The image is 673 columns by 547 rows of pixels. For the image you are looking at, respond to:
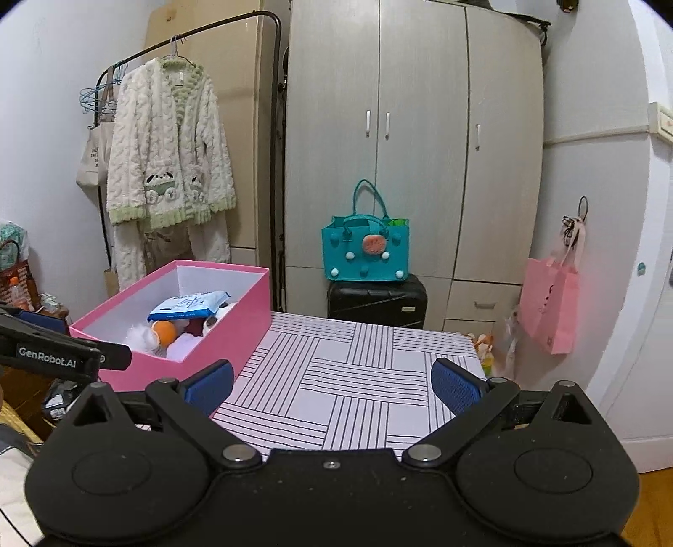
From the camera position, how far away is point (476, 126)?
98.5 centimetres

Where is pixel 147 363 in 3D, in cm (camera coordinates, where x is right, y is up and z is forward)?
(-19.4, -7.5, 28.7)

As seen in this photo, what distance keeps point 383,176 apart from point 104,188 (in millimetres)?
1314

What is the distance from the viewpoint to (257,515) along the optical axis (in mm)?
40

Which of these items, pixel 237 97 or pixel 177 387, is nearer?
pixel 177 387

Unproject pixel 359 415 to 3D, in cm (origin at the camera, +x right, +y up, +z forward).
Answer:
(3.6, -15.6, 37.6)

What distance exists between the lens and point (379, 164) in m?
1.101

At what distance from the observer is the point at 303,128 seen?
1.074 meters

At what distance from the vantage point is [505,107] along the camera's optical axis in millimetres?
929

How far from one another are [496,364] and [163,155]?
1557 mm

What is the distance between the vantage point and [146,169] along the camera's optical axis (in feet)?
2.814

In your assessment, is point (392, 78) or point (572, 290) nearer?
point (572, 290)

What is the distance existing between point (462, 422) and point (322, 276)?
124.0 cm

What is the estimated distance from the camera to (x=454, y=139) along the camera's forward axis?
1021 mm

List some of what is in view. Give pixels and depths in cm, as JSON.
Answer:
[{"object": "black suitcase", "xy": [377, 301], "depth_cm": 106.9}, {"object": "ball", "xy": [165, 333], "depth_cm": 44.1}, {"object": "pack", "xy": [189, 306], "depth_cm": 46.4}, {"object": "teal bag", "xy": [364, 253], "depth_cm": 106.1}, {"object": "whole wardrobe", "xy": [421, 147], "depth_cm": 105.3}, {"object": "striped bench", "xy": [358, 379], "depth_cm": 44.5}]

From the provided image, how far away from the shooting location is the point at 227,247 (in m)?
1.394

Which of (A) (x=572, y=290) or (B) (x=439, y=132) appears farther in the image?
(B) (x=439, y=132)

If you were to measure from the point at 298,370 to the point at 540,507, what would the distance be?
17.36 inches
